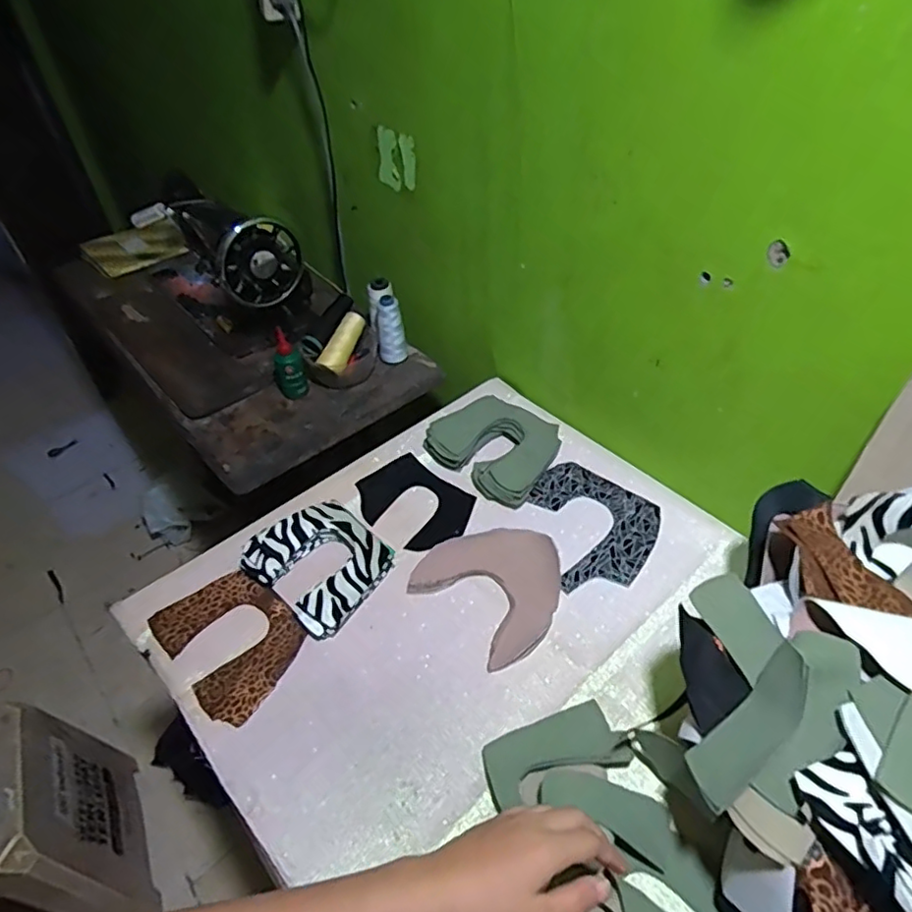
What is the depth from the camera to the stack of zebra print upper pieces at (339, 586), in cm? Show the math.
Opposite edges: (253, 536), (345, 623)
Physical size across the line of sight ≈ 15.1 cm
Size in the image = √((345 - 253)² + (623 - 536)²) = 127 px
Focal length ≈ 610 px
Distance from the camera = focal length × physical size / size in the image = 610 × 15.1 / 127 = 72.5 cm
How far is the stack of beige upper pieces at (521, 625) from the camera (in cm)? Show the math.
Opposite edges: (435, 546), (537, 646)
Physical size across the line of sight ≈ 16.5 cm
Size in the image = √((537 - 435)² + (646 - 546)²) = 143 px
Distance from the camera = focal length × physical size / size in the image = 610 × 16.5 / 143 = 70.4 cm
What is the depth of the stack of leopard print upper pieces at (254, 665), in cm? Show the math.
Opposite edges: (168, 605), (246, 721)
Physical size across the line of sight ≈ 15.4 cm
Size in the image = √((246 - 168)² + (721 - 605)²) = 140 px
Distance from the camera = focal length × physical size / size in the image = 610 × 15.4 / 140 = 67.1 cm
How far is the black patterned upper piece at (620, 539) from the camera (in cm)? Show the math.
Opposite edges: (530, 503), (655, 504)
Physical size across the line of sight ≈ 15.8 cm
Size in the image = √((655 - 530)² + (504 - 503)²) = 125 px
Distance from the camera = focal length × physical size / size in the image = 610 × 15.8 / 125 = 77.1 cm
